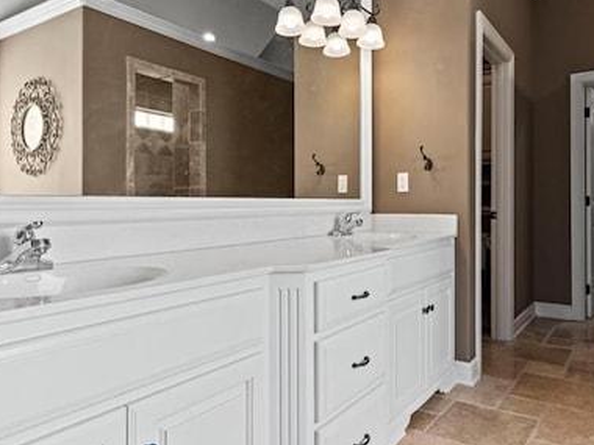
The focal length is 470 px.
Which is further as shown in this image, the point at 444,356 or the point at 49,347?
the point at 444,356

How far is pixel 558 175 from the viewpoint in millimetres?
3845

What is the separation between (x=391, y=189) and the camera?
2.81 meters

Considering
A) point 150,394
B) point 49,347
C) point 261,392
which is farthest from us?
point 261,392

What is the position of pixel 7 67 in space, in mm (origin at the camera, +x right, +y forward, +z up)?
(-770, 1317, 418)

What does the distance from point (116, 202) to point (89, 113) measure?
11.2 inches

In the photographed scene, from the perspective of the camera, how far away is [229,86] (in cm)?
193

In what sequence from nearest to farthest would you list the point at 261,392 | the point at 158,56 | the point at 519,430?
1. the point at 261,392
2. the point at 158,56
3. the point at 519,430

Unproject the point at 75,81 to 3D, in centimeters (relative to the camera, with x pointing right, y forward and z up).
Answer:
(-66, 146, 43)

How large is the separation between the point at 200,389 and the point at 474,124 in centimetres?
214

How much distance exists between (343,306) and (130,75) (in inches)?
41.1

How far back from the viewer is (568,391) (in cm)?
248

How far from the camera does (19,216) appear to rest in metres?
1.33

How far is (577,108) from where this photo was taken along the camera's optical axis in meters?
3.73

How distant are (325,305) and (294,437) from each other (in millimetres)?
393

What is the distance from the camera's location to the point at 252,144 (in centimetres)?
204

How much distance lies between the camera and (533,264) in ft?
13.1

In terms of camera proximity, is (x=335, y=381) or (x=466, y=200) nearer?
(x=335, y=381)

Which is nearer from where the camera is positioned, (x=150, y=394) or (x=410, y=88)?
(x=150, y=394)

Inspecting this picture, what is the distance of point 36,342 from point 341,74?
216 cm

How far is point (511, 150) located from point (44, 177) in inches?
118

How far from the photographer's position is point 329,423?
4.87ft

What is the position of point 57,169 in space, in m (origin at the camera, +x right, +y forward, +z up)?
(-0.69, 1.43, 0.16)
